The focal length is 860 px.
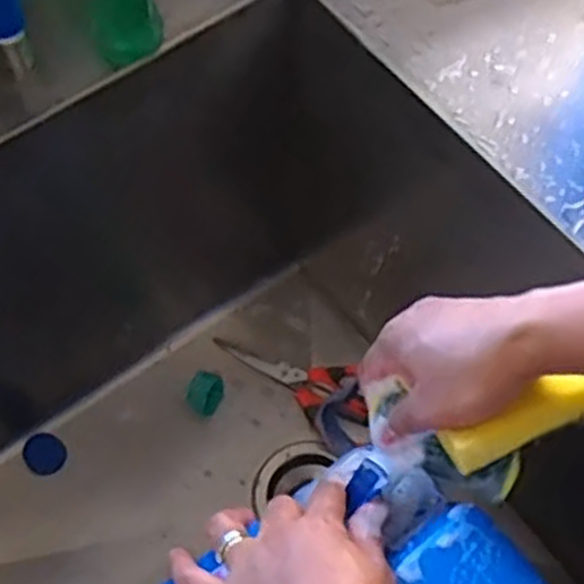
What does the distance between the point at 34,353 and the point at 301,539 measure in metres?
0.53

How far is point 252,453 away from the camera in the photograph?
860mm

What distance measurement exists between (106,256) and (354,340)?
0.933 feet

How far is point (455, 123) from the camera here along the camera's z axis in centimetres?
56.7

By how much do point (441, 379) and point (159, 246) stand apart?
1.715ft

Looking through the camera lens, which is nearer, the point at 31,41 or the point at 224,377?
the point at 31,41

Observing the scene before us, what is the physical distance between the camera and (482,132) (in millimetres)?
562

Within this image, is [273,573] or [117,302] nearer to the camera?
[273,573]

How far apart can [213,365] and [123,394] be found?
9.8 centimetres

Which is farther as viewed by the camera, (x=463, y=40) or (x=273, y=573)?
(x=463, y=40)

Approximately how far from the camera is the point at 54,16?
0.59 meters

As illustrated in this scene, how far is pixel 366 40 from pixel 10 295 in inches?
18.31

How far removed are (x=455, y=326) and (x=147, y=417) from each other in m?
0.49

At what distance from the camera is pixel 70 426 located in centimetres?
86.0

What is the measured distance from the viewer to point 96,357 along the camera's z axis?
910 millimetres

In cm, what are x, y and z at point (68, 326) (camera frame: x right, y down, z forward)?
(-23.6, 3.7, 89.6)

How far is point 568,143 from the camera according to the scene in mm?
555

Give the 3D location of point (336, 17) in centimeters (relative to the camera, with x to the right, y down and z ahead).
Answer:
(3.1, -19.1, 61.6)

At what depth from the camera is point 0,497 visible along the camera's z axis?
82.4cm

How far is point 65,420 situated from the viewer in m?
0.86

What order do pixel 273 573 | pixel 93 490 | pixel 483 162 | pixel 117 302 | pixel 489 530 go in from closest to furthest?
pixel 273 573 → pixel 489 530 → pixel 483 162 → pixel 93 490 → pixel 117 302

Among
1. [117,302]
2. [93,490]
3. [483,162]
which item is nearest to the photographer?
[483,162]

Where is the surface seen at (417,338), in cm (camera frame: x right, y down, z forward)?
(6.9, 2.6, 47.4)
